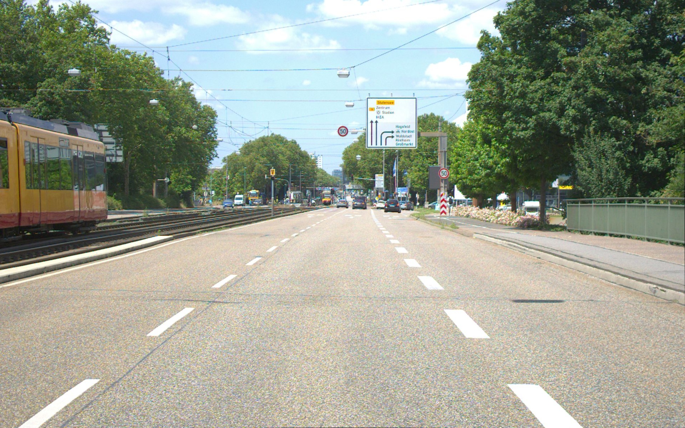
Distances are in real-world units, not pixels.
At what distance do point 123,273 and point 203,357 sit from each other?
10849mm

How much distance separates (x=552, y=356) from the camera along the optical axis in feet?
37.4

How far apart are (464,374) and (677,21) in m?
36.1

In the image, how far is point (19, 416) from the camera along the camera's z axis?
8.24 m

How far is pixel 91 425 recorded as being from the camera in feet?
26.0

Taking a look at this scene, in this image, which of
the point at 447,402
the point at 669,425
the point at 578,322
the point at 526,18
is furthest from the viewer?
the point at 526,18

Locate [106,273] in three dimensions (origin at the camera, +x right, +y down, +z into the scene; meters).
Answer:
(-4.16, 1.13, 21.81)

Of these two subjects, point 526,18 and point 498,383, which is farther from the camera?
point 526,18

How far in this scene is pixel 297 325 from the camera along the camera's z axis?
45.6ft

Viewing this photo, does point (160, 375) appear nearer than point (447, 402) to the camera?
No

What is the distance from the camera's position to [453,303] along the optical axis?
54.3 ft

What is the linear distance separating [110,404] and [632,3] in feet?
129

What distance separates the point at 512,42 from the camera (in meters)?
51.9

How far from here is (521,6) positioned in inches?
1896

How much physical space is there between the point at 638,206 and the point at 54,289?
21.9 m

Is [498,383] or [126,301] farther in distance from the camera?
[126,301]

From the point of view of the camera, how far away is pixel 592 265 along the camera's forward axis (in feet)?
78.2

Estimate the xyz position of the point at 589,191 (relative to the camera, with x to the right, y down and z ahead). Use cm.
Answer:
(940, -67, 4603)

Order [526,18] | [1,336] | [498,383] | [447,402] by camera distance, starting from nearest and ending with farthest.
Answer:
[447,402], [498,383], [1,336], [526,18]

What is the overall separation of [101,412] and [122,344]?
3.78 meters

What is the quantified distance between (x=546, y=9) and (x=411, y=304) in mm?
30654

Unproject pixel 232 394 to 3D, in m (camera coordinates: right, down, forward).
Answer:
(-0.81, 1.38, 9.16)

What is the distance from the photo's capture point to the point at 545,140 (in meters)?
49.5
